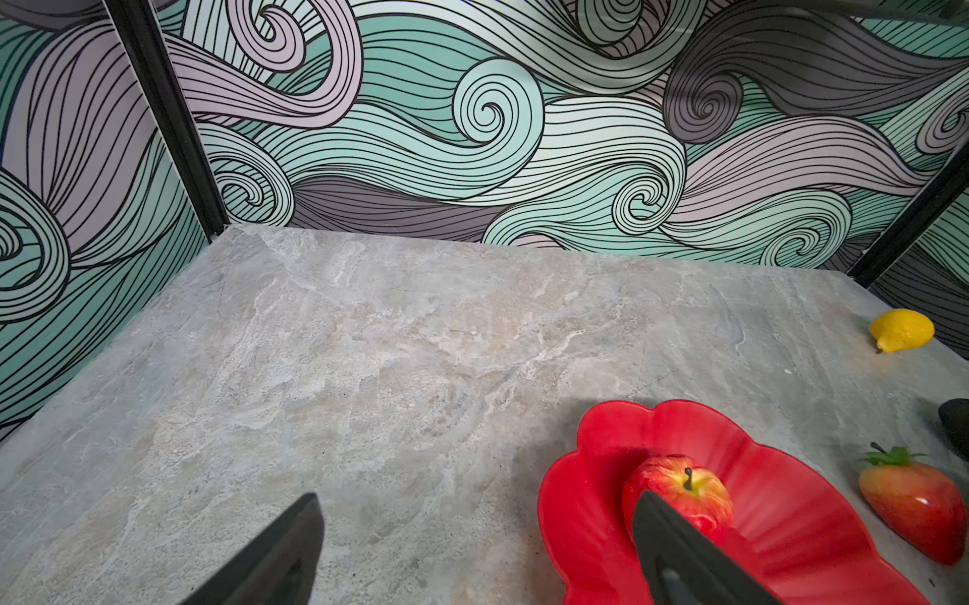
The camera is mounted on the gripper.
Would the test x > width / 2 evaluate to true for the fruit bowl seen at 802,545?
yes
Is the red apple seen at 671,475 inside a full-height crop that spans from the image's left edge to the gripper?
no
